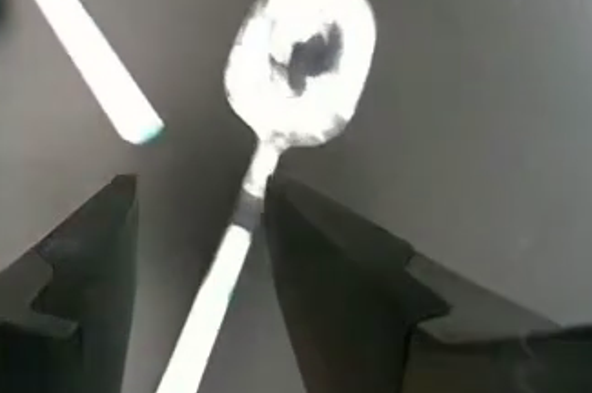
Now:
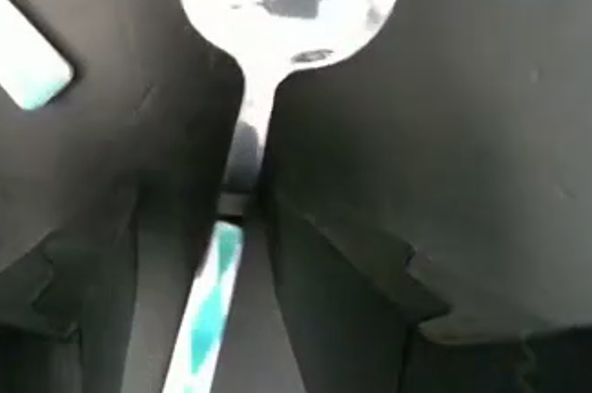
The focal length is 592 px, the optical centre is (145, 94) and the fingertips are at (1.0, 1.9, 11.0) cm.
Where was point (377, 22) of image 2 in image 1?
[342, 124]
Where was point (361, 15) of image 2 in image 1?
[330, 114]
